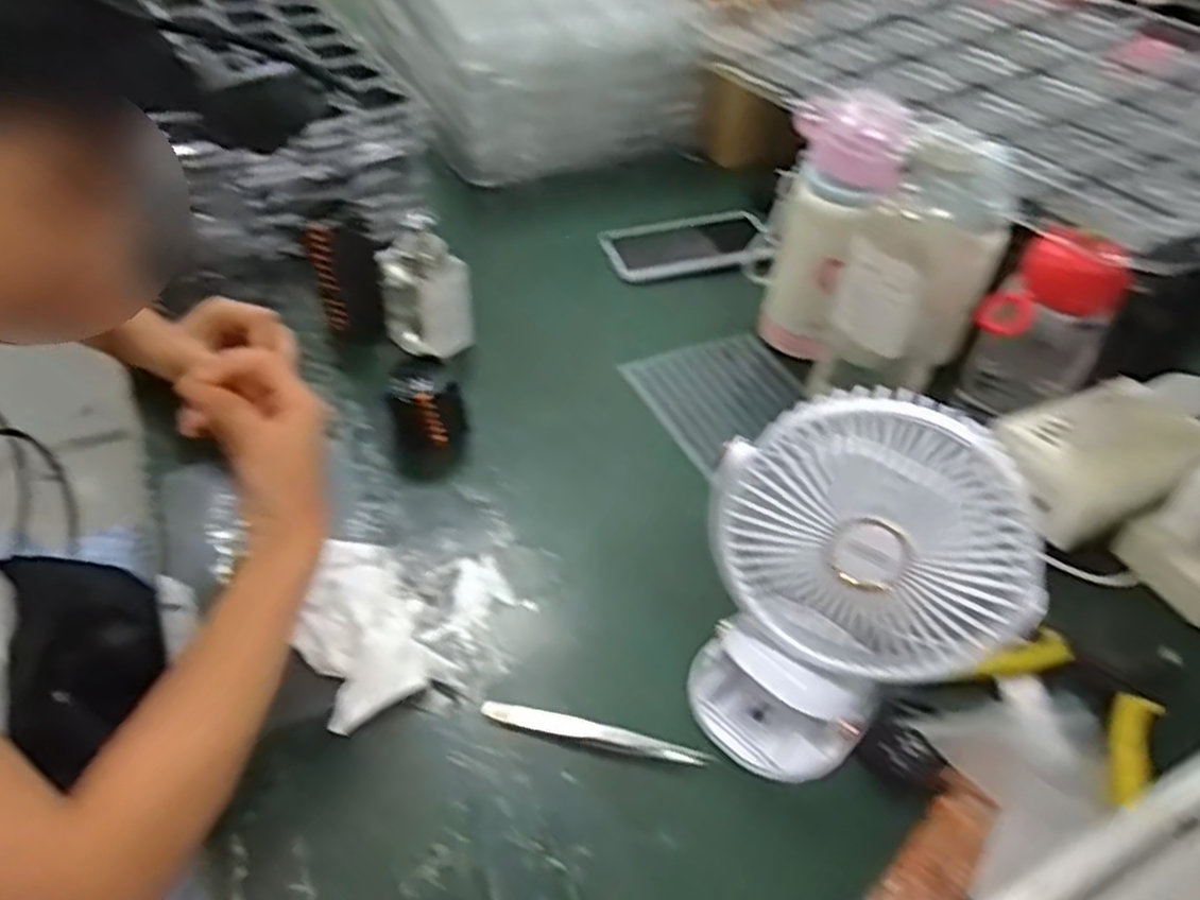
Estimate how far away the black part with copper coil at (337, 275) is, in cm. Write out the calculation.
Edges: (328, 222), (366, 343)
Real span parallel to the image plane ≈ 10.7 cm
Span in the image = √((366 - 328)² + (343 - 222)²) = 127 px
Focal length ≈ 850 px
Distance from the camera = focal length × real span / span in the image = 850 × 10.7 / 127 = 71.6 cm
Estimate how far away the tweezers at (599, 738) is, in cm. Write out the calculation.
Edges: (480, 706), (711, 763)
Real span parallel to the image plane ≈ 13.4 cm
Span in the image = √((711 - 480)² + (763 - 706)²) = 238 px
Distance from the camera = focal length × real span / span in the image = 850 × 13.4 / 238 = 47.9 cm
